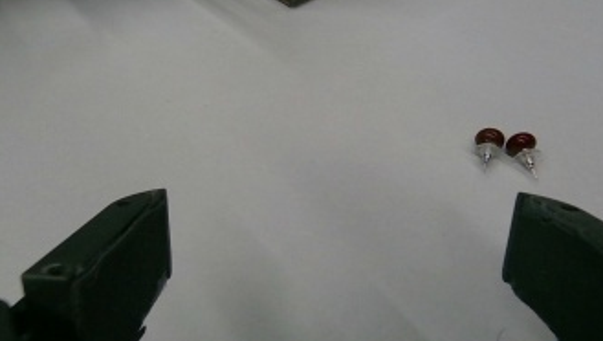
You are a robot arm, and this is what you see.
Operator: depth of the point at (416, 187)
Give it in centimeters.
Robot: 16.1
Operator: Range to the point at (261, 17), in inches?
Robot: 10.2
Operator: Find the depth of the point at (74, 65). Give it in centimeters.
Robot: 24.5
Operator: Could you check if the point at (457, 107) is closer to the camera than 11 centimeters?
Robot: Nope
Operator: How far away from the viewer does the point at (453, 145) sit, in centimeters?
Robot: 17.3
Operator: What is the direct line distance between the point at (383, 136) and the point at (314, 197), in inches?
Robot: 1.8
